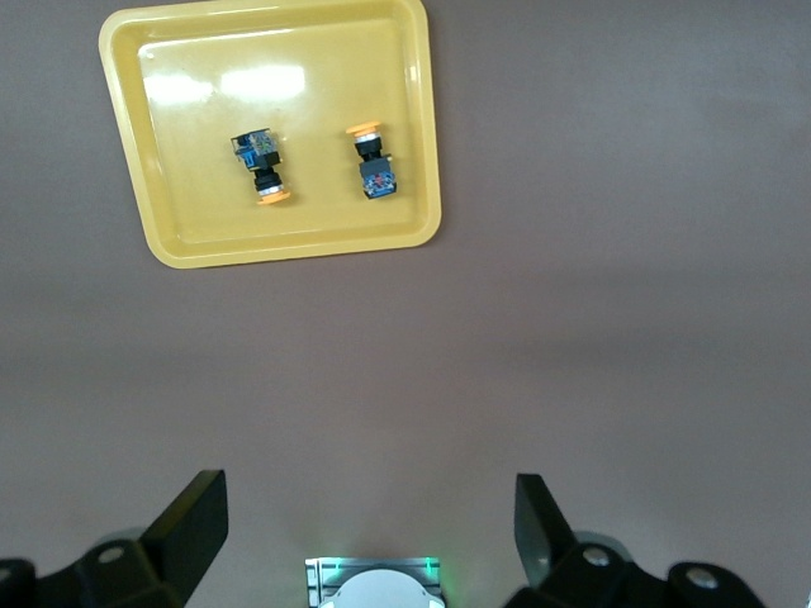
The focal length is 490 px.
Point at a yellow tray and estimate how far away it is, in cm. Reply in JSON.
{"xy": [331, 76], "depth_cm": 52.9}
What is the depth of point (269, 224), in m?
0.574
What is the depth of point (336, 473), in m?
0.668
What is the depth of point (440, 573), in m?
0.720
